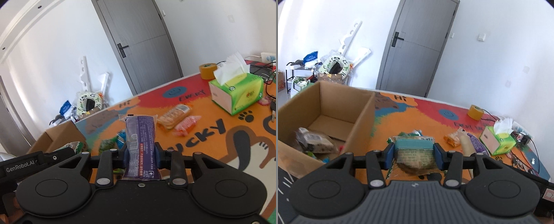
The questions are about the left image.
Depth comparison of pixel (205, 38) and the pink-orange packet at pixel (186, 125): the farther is pixel (205, 38).
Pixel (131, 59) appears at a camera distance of 179.3 cm.
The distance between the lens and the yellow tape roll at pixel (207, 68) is 43.9 cm.
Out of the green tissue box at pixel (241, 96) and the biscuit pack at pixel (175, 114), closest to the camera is the green tissue box.
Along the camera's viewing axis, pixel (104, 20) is 148.2 cm out.
